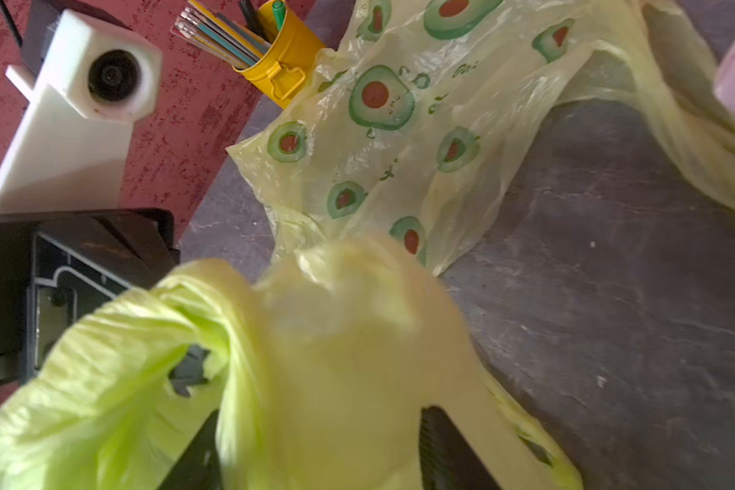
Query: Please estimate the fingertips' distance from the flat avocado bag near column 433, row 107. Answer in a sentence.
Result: Right now, the flat avocado bag near column 433, row 107 is 32.5 centimeters from the gripper tips.
